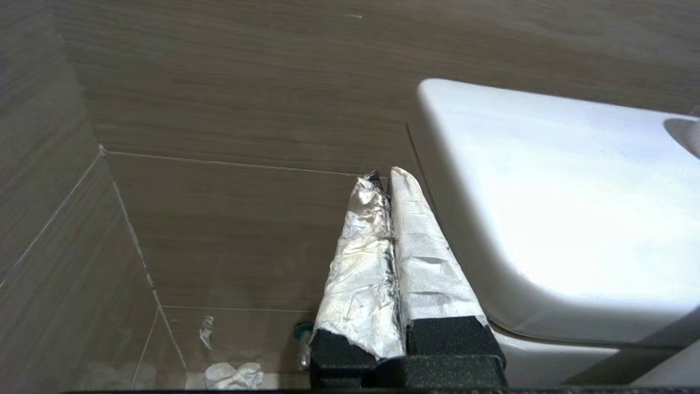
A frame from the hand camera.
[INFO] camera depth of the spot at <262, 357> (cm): 81
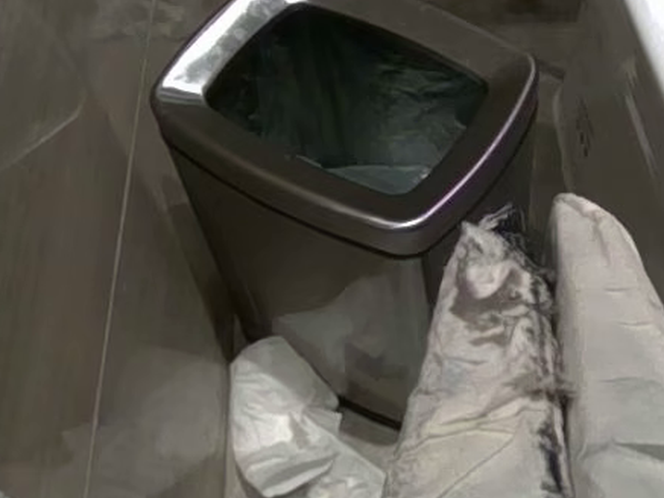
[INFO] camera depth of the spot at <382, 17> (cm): 71
